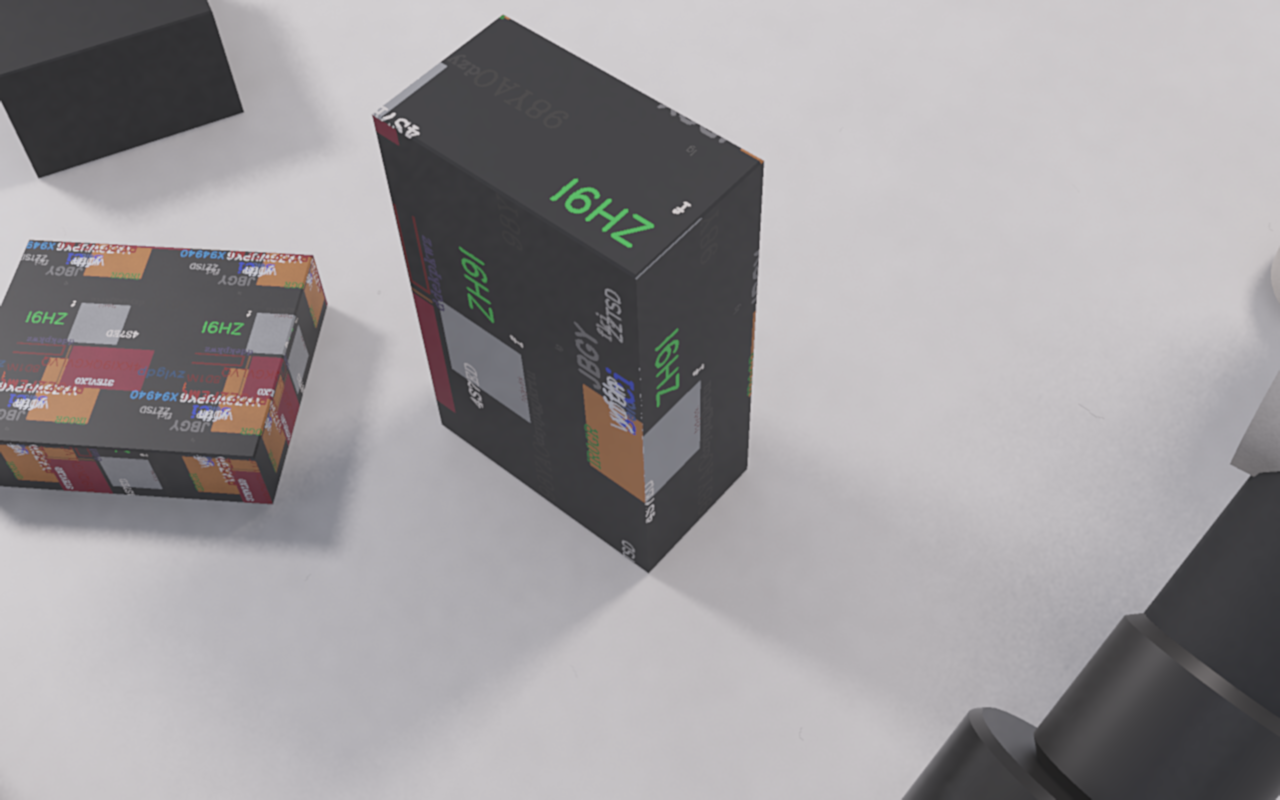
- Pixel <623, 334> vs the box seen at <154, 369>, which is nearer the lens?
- pixel <623, 334>
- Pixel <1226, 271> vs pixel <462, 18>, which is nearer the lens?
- pixel <1226, 271>
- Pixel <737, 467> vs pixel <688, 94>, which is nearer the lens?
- pixel <737, 467>
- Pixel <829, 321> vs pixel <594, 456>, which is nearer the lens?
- pixel <594, 456>
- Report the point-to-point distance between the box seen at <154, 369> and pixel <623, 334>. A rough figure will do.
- 221 mm
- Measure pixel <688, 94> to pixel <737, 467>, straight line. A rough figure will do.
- 214 mm
